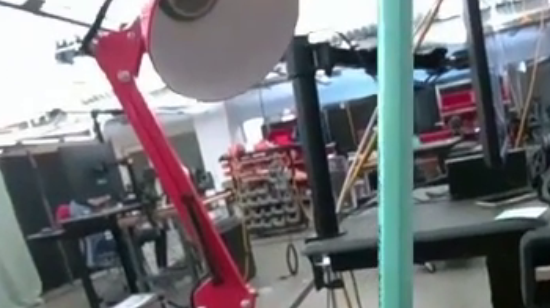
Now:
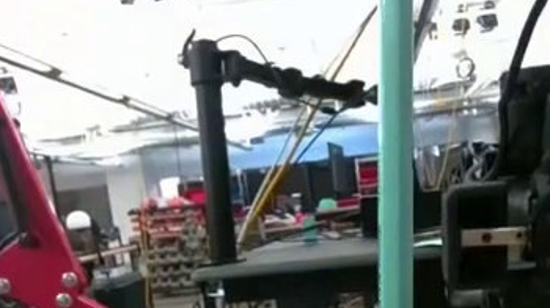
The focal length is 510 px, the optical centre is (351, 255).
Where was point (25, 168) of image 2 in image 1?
[209, 229]
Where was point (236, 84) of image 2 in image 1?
[328, 71]
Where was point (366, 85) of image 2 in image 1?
[449, 52]
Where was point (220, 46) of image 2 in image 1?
[311, 39]
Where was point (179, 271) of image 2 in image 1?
[270, 212]
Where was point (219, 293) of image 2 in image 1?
[324, 262]
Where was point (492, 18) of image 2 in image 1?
out of view
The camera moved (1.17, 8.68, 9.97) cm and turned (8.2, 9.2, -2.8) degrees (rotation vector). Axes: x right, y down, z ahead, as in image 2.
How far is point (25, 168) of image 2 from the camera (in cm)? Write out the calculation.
Same point in image 1: (209, 229)
Lens distortion: small
Corrected for the turn = (209, 229) rotated by (-8.2, -9.2, 2.8) degrees = (115, 293)
Disparity in y = 293 - 168 = 125 px
Pixels from centre = 293 - 255 = 38 px
Depth = (focal length · move down - pixels from centre · move ahead) / disparity = (510 · 8.68 - 38 · 9.97) / 125 = (4426.8 - 378.86) / 125 = 4047.94 / 125 = 32.4 cm
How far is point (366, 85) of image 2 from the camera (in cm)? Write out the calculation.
Same point in image 1: (449, 52)
Lens distortion: small
Corrected for the turn = (449, 52) rotated by (-8.2, -9.2, 2.8) degrees = (371, 138)
Disparity in y = 138 - 85 = 53 px
Pixels from centre = 138 - 255 = -117 px
Depth = (focal length · move down - pixels from centre · move ahead) / disparity = (510 · 8.68 - (-117) · 9.97) / 53 = (4426.8 - (-1166.49)) / 53 = 5593.29 / 53 = 105.5 cm
